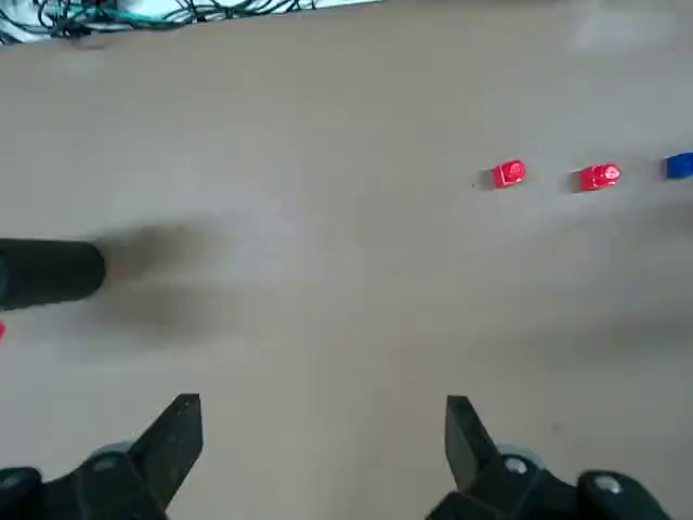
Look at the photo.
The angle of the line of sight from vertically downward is 3°.
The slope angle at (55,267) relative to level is 84°.
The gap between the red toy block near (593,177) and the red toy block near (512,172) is 9 cm.
